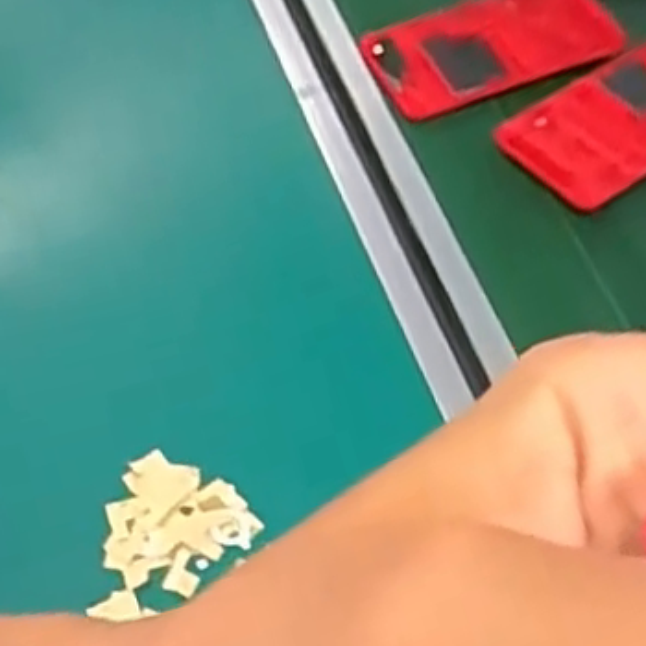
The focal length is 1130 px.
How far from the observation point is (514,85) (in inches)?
22.30

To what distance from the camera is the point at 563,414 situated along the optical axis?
5.85 inches

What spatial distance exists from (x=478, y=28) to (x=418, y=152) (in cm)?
7.0

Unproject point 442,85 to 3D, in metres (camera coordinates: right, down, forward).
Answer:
(0.059, -0.117, 0.567)

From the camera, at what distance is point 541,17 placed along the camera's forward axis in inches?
23.71

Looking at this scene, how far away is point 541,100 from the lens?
21.88 inches

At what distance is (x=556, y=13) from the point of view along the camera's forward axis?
1.981 feet

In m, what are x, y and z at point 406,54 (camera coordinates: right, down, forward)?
(0.042, -0.135, 0.580)

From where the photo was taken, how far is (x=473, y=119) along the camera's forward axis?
562 mm

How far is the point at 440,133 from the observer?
1.858ft

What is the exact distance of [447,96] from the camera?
56.5 centimetres

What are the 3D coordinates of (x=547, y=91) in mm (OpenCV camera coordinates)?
(110, -113, 563)

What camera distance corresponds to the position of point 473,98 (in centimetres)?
56.5
